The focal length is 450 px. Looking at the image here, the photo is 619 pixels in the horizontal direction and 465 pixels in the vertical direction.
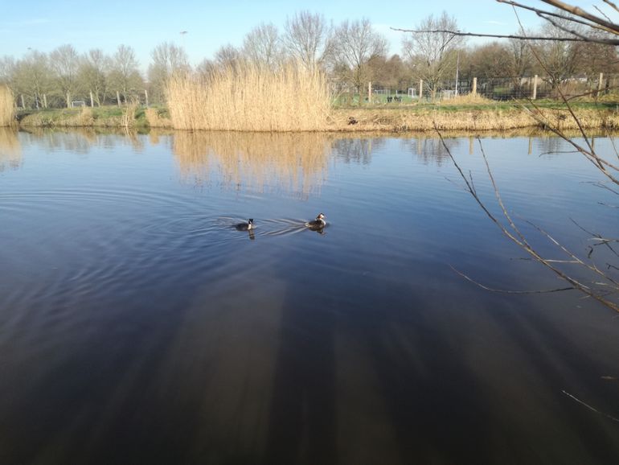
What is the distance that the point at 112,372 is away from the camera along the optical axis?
12.8 feet

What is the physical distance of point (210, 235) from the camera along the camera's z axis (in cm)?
749

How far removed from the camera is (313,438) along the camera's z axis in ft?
10.6

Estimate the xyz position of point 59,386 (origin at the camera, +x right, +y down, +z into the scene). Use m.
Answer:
(-2.07, 1.28, 3.73)

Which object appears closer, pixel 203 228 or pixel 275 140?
pixel 203 228

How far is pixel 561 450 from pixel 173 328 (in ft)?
11.5

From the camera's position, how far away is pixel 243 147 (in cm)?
1748

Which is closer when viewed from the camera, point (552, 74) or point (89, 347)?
point (552, 74)

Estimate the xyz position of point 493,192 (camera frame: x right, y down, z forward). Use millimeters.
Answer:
(4092, -886, 10008)

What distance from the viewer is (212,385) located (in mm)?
3740

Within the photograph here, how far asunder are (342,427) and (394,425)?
1.29ft

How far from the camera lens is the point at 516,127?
23625mm

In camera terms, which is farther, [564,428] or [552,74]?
[564,428]

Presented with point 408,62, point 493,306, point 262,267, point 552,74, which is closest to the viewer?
point 552,74

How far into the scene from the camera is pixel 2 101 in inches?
1193

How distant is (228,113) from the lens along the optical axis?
22766mm

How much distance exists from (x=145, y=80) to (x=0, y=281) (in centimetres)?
6086

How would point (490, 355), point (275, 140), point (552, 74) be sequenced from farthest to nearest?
point (275, 140)
point (490, 355)
point (552, 74)

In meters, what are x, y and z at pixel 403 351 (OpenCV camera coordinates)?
(0.89, 1.12, 4.25)

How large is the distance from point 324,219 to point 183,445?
533 centimetres

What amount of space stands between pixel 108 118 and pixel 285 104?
1770 centimetres

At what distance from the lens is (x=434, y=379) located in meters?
3.85

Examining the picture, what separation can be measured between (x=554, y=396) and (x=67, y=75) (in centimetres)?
5436
